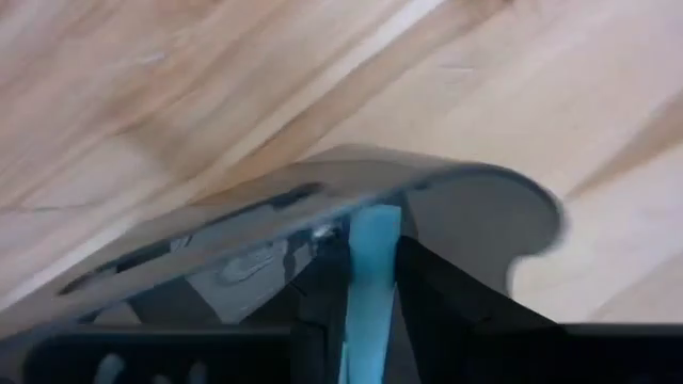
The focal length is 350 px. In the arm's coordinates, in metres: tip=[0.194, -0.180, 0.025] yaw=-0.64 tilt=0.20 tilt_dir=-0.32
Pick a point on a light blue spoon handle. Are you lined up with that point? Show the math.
Light blue spoon handle: at (372, 266)
Going straight down, the gripper lands at: (375, 255)
Error right in the image ≈ -0.005 m
Error up in the image ≈ 0.005 m, after correcting for the viewing angle (in raw pixels, the point is below the landing spot)
Image right, in the arm's axes = (cos(yaw), sin(yaw)) = (cos(-0.64), sin(-0.64)) = (0.802, -0.597)
Image up, in the arm's axes = (-sin(yaw), cos(yaw)) = (0.597, 0.802)
Move = error right × image right + error up × image up = -0.005 × (0.802, -0.597) + 0.005 × (0.597, 0.802) = (-0.001, 0.007) m
New position = tip + move = (0.194, -0.180) + (-0.001, 0.007) = (0.193, -0.173) m
Distance to move = √((-0.001)² + 0.007²) = 0.007 m
Lined up (within 0.02 m)? 0.007 < 0.02, so yes
